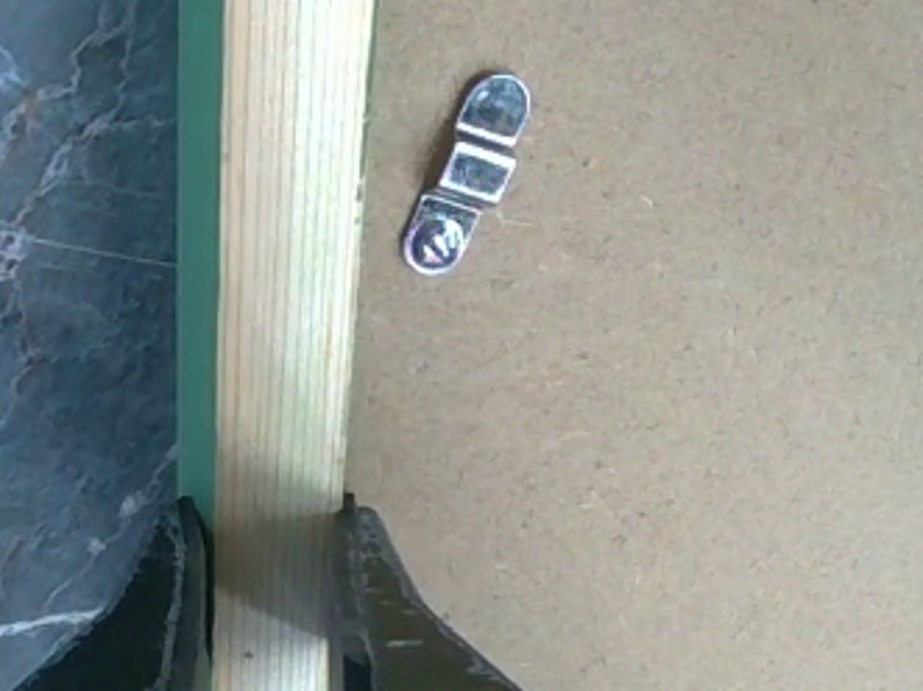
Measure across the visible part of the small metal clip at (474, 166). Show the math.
True size ≈ 2.4 cm
Edges: (425, 275), (515, 77)
Apparent size = √((515 − 425)² + (275 − 77)²) = 217 px
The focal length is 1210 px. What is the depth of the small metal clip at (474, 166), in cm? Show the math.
Distance from the camera = focal length × true size / apparent size = 1210 × 2.4 / 217 = 13.4 cm
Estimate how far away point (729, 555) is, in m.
0.174
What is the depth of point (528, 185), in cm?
13.6
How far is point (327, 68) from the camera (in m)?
0.115
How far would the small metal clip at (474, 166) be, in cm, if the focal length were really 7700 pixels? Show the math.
Distance from the camera = focal length × true size / apparent size = 7700 × 2.4 / 217 = 85.2 cm
